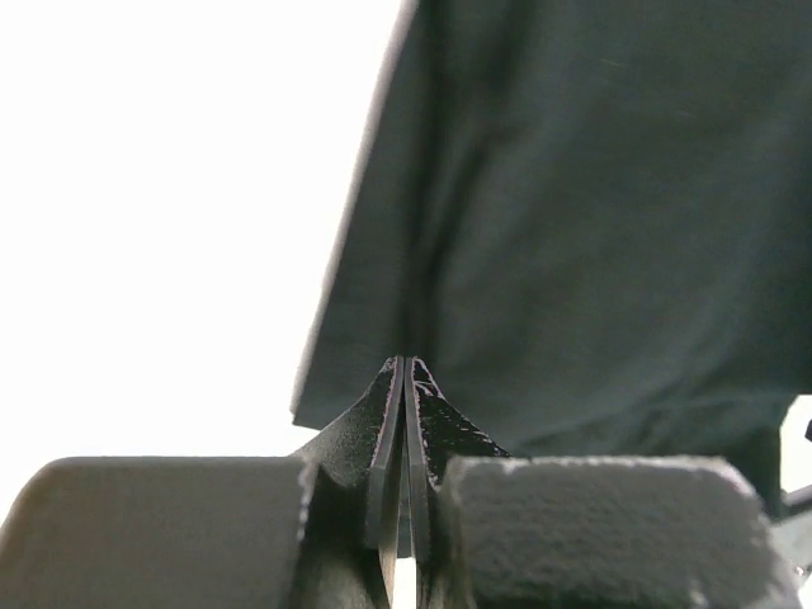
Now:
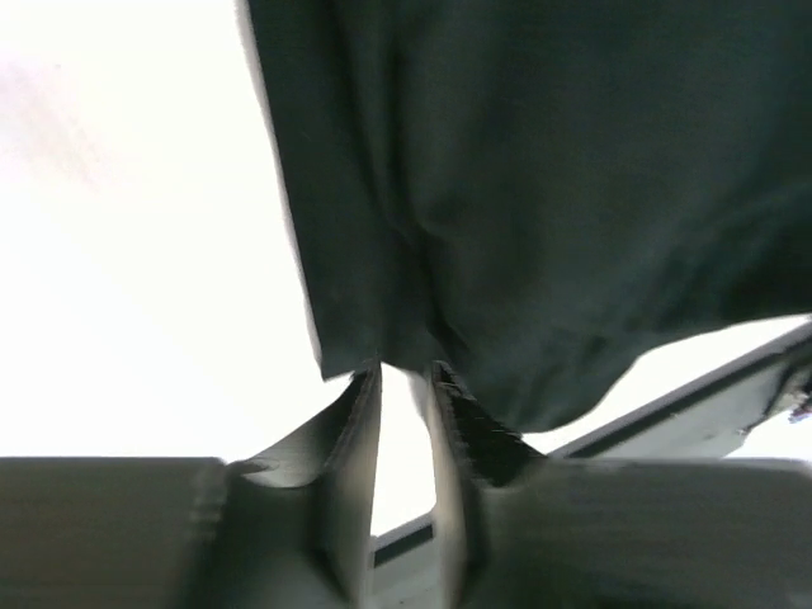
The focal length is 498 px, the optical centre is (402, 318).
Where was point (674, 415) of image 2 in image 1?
hidden
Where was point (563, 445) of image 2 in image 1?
hidden
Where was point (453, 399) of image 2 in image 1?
on the gripper
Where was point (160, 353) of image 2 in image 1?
[284, 444]
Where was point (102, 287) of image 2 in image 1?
[256, 392]
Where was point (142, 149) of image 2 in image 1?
[307, 301]
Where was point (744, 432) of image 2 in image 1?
[807, 572]
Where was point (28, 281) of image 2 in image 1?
[210, 385]
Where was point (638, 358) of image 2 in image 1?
hidden
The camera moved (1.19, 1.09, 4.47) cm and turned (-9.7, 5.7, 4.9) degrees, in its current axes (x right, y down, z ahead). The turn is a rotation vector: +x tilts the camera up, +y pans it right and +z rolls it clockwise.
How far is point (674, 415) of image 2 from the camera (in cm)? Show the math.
In image 1: hidden, so can't triangulate
Estimated depth: about 36.1 cm
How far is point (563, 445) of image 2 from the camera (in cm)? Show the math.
In image 1: hidden, so can't triangulate
Estimated depth: about 32.1 cm
